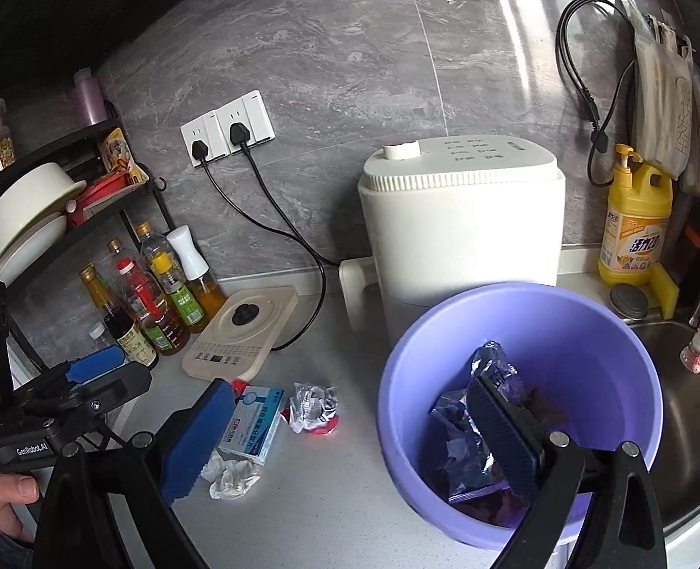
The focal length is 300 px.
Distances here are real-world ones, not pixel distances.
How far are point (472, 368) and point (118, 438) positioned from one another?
0.508m

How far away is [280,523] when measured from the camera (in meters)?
0.234

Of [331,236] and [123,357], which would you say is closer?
[123,357]

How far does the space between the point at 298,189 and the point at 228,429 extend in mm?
381

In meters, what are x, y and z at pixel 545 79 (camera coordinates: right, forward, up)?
(0.283, 0.280, 0.301)

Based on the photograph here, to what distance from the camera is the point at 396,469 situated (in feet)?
0.413

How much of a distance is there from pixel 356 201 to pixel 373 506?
1.400 ft

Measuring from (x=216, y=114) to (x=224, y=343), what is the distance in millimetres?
394

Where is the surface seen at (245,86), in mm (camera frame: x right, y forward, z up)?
(-165, 372, 317)

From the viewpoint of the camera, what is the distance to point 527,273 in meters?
0.224

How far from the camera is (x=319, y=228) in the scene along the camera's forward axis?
509 millimetres

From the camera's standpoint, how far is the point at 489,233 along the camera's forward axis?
0.212m

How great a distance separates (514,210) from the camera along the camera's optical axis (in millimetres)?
199

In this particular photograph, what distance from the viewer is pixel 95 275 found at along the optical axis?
402 millimetres

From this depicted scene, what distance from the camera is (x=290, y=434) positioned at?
0.332m

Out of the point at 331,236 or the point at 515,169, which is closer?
the point at 515,169

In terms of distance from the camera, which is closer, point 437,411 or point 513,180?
point 513,180
